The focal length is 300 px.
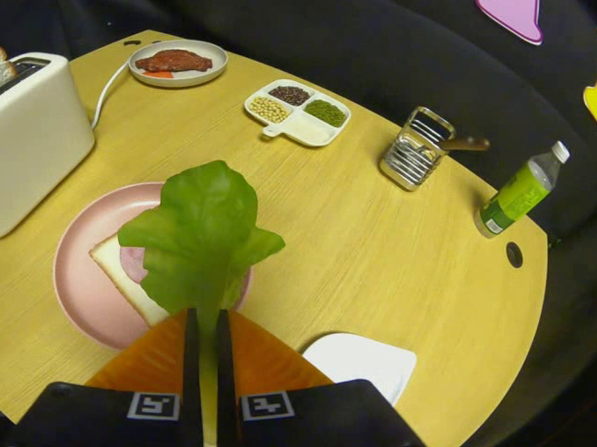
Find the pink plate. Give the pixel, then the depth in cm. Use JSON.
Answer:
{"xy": [79, 280], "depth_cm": 25.0}

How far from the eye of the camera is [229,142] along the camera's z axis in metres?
0.415

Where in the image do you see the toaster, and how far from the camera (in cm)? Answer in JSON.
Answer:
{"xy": [5, 147], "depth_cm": 18.6}

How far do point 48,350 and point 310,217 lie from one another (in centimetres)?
35.0

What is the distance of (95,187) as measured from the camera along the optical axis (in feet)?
1.055

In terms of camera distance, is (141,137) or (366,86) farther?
(366,86)

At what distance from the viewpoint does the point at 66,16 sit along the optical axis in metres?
0.521

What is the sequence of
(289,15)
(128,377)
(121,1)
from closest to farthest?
(128,377), (289,15), (121,1)

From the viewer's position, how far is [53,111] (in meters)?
0.227

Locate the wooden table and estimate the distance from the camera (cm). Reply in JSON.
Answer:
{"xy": [398, 257], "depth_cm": 37.1}

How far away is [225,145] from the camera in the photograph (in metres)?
0.411

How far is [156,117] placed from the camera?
1.359ft

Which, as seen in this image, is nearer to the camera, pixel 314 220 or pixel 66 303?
pixel 66 303

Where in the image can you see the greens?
(199, 234)

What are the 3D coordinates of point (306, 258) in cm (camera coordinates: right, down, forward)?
(1.1, 4.5, 34.4)

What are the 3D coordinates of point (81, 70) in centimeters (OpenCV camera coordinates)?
(-44.7, -38.3, 44.6)

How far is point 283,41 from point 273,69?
8.1 cm

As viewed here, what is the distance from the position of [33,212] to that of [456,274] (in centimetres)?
57.2

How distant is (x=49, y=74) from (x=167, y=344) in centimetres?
31.9

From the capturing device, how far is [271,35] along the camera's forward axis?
1.750 feet

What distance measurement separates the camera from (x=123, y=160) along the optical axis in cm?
35.4
